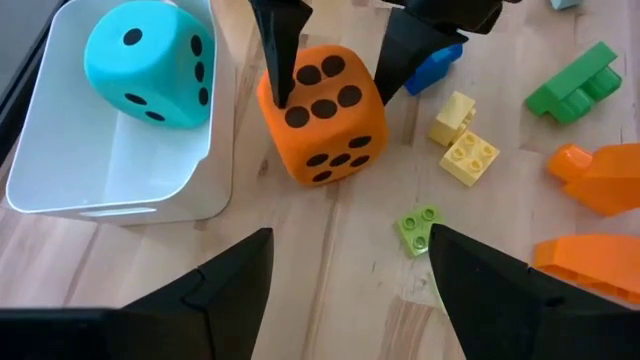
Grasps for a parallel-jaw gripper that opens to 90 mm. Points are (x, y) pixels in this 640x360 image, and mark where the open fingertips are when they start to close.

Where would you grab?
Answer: [[421, 123], [504, 167]]

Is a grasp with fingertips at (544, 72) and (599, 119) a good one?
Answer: Yes

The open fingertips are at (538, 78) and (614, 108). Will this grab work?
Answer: Yes

